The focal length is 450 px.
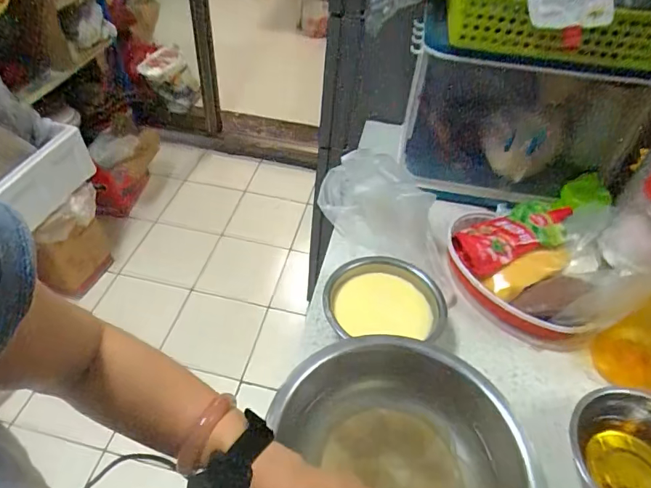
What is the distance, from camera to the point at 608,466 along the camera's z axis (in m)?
0.549

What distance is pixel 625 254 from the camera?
2.333 feet

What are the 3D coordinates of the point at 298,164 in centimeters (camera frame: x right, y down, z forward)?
(-12.9, -38.3, 217.5)

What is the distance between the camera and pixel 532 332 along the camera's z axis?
0.668m

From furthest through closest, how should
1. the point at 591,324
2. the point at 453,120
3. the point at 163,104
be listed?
the point at 163,104, the point at 453,120, the point at 591,324

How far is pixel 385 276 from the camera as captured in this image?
664mm

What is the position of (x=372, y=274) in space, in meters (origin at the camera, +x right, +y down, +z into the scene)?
(0.068, 0.044, 0.665)

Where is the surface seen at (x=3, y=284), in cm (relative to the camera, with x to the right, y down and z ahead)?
(-15.9, 2.0, 21.7)

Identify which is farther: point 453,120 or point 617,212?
point 453,120

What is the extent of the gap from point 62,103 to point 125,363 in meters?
1.746

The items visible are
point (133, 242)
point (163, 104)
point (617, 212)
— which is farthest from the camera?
point (163, 104)

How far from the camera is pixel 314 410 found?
541mm

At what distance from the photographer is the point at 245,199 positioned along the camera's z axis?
6.436 feet

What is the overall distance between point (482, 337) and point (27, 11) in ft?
6.005

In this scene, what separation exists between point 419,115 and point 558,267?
1.162 feet

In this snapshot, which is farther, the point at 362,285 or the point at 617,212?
the point at 617,212

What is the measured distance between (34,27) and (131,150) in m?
0.526

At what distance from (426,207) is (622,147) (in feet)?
1.253

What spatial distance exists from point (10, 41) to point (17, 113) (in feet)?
2.015

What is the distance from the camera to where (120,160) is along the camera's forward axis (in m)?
1.700

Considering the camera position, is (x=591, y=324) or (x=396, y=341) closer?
(x=396, y=341)

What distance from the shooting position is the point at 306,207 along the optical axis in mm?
1967

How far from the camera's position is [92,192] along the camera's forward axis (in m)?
1.398
